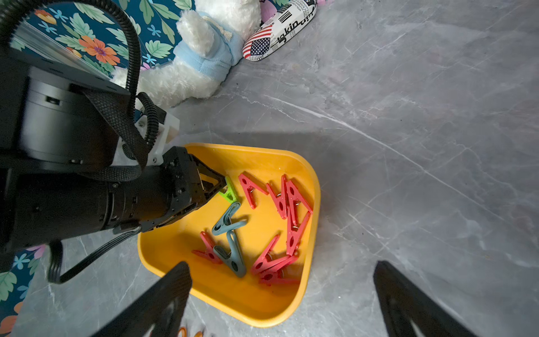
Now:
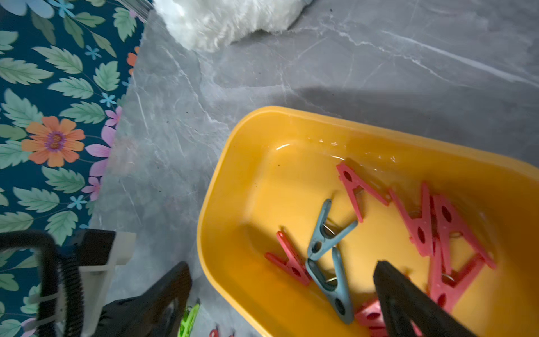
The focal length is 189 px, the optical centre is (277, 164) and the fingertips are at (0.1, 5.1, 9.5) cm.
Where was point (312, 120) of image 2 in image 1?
[221, 148]
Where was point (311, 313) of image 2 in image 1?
[225, 278]
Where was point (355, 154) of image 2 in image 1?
[248, 167]
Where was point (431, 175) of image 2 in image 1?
[286, 171]
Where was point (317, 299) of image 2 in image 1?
[226, 269]
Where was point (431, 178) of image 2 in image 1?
[286, 173]
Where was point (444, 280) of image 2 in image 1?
[292, 229]
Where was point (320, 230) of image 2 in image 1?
[223, 221]
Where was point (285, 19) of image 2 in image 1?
[206, 91]
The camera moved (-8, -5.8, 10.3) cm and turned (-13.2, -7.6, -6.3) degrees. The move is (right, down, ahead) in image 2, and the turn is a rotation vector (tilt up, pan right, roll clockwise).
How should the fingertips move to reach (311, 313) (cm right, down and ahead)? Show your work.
Match in image 1: (225, 278)
Lens distortion: small
Without the rotation = (225, 278) rotated by (13.2, 7.6, 6.3) degrees = (246, 219)
Disparity in y = 219 - 313 = -94 px
Pixels from centre = 219 - 164 = 55 px
Depth = (focal length · move down - pixels from centre · move ahead) / disparity = (189 · (-5.8) - 55 · 10.3) / (-94) = (-1096.2 - 566.5) / (-94) = -1662.7 / (-94) = 17.7 cm
Right of the camera ≈ 3.2 cm
Down from the camera ≈ 13.1 cm
Offset = (right, down, depth) - fingertips = (3.2, 13.1, 17.7) - (0.1, 5.1, 9.5) = (3.1, 8.0, 8.2) cm
Between the fingers? no
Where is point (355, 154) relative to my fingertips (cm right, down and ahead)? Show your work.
Match in image 1: (248, 167)
Lens distortion: small
Without the rotation = (248, 167) rotated by (13.2, 7.6, 6.3) degrees = (275, 121)
Disparity in x = 275 - 355 = -80 px
Pixels from centre = 275 - 277 = -2 px
Depth = (focal length · move right - pixels from centre · move ahead) / disparity = (189 · (-8) - (-2) · 10.3) / (-80) = (-1512 - (-20.6)) / (-80) = -1491.4 / (-80) = 18.6 cm
Right of the camera = (x - centre x) · depth / focal length = (355 - 277) · 18.6 / 189 = 7.7 cm
Down from the camera = (y - centre y) · depth / focal length = (154 - 164) · 18.6 / 189 = -1.0 cm
Offset = (right, down, depth) - fingertips = (7.7, -1.0, 18.6) - (0.1, 5.1, 9.5) = (7.6, -6.1, 9.1) cm
Between the fingers? no
